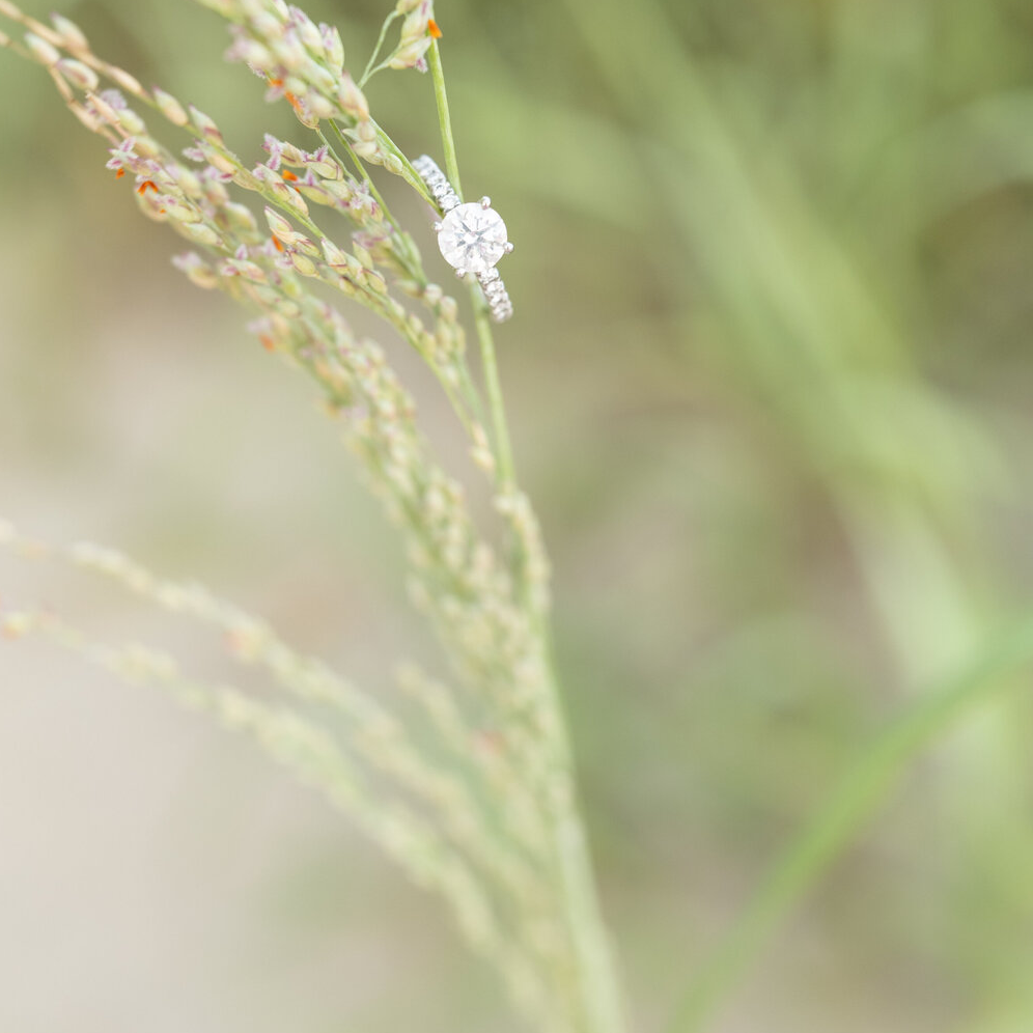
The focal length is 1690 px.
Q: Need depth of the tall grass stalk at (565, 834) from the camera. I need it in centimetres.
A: Around 20.4 cm
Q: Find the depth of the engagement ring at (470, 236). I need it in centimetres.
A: Around 15.3 cm
